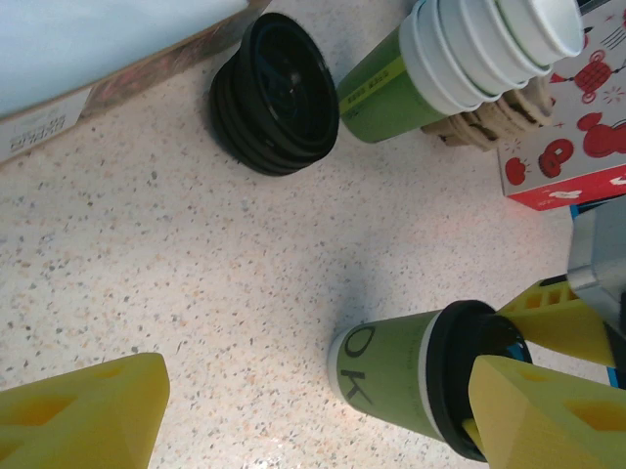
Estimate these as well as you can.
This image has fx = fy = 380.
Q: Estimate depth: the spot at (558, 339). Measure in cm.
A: 21.8 cm
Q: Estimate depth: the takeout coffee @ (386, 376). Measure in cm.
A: 23.3 cm
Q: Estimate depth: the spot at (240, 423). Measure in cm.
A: 23.8 cm
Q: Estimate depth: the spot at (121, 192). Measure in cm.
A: 22.4 cm
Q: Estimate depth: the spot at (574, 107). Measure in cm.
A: 47.1 cm
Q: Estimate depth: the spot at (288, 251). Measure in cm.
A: 28.8 cm
